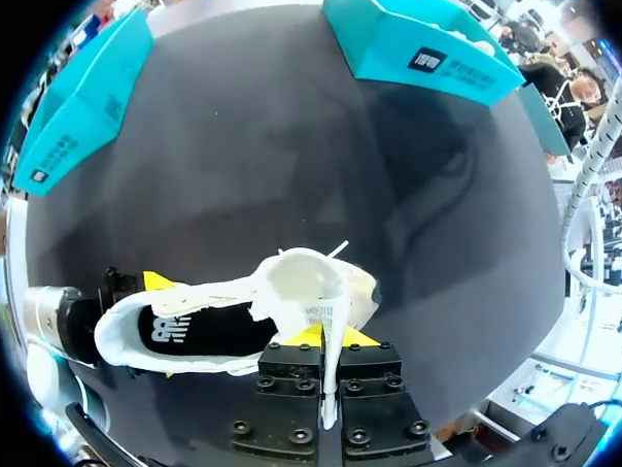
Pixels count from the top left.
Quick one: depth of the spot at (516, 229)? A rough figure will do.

29 cm or so.

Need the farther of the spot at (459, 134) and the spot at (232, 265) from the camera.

The spot at (459, 134), by depth.

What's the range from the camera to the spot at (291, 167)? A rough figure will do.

Maybe 25 cm.

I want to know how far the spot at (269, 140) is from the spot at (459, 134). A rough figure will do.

My estimate is 32 cm.

